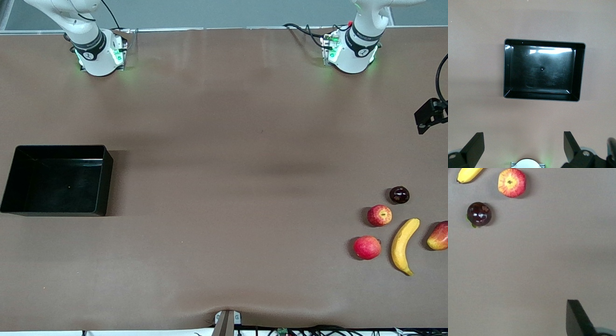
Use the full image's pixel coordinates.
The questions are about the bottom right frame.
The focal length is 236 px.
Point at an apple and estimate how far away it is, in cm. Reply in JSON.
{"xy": [511, 182], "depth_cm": 53.4}
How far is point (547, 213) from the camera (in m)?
0.593
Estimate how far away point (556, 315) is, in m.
0.623
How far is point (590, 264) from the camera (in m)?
0.595
